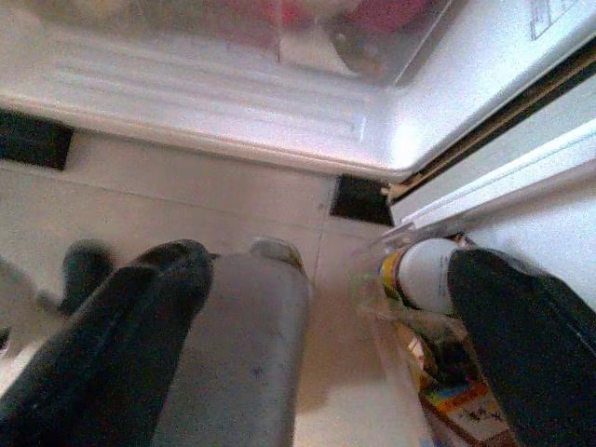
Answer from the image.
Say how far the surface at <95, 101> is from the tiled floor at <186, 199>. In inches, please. Approx. 7.1 inches
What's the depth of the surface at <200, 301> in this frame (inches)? Approx. 3.9 inches
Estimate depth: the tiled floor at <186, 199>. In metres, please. Approx. 0.578 metres
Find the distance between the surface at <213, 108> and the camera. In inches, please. Approx. 20.5 inches
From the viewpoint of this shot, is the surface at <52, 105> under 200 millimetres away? Nope
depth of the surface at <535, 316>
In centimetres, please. Approx. 7.2 centimetres
